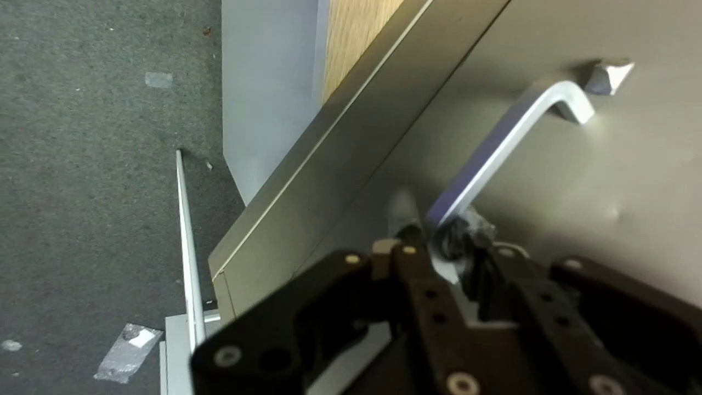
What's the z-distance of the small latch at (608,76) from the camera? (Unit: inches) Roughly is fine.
About 7 inches
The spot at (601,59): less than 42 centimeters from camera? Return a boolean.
True
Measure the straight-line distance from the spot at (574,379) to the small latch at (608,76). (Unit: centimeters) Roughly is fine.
About 15 centimeters
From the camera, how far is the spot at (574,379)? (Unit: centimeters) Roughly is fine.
About 7 centimeters
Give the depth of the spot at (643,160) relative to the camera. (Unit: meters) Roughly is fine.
About 0.16 meters
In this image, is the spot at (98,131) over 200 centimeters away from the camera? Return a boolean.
False
